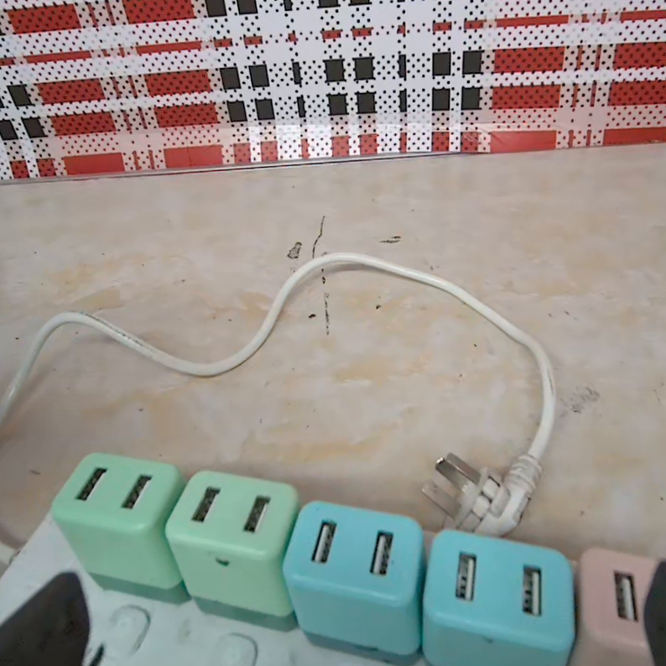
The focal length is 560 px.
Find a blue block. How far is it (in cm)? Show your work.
Pixel: (351, 563)
Edge pixels: (283, 568), (419, 592)
Apparent size = √((419 − 283)² + (592 − 568)²) = 138 px
Physical size ≈ 4.0 cm
Distance = focal length × physical size / apparent size = 560 × 4.0 / 138 = 16.2 cm
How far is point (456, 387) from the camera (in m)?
0.32
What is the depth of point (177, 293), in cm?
40.8
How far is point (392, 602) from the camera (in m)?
0.16
